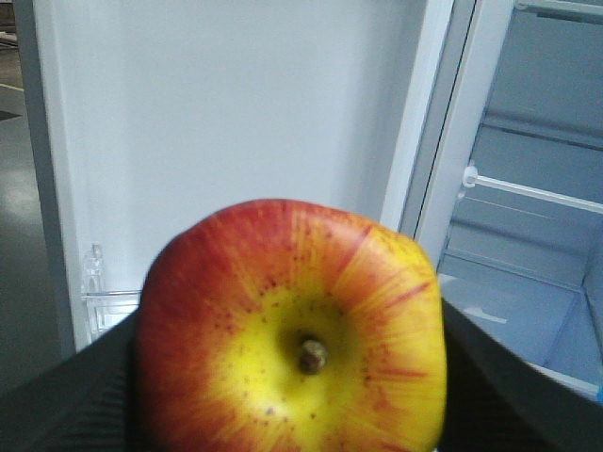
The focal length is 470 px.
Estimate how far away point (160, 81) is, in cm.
39.3
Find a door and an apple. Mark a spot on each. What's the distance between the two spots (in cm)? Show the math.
Door: pixel (236, 112), depth ≈ 42.0 cm
Apple: pixel (293, 321), depth ≈ 8.8 cm
Difference across the image ≈ 12.3 cm
Depth difference = 42.0 − 8.8 = 33.2 cm
Straight-line distance = √(difference across the image² + depth difference²) = √(12.3² + 33.2²) = 35.4 cm
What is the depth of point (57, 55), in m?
0.339
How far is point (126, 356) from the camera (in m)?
0.086
